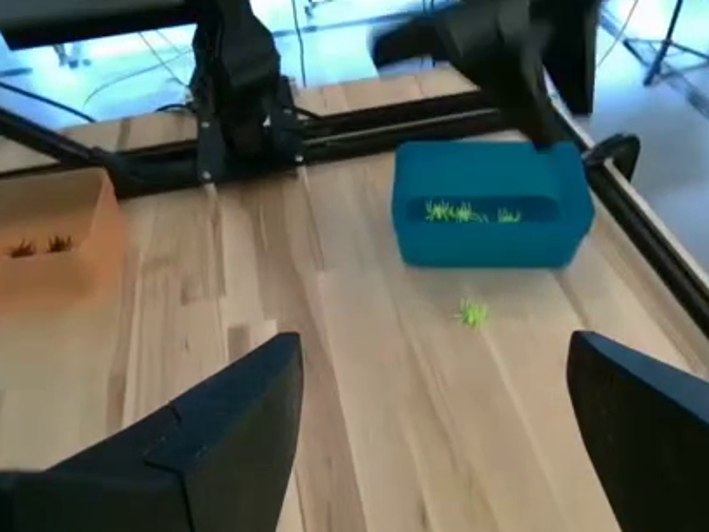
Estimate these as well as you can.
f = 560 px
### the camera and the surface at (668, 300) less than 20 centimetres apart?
no

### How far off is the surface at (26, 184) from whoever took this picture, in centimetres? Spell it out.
sixty-one centimetres

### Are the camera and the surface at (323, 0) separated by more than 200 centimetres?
yes

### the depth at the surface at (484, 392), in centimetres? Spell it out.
forty-five centimetres

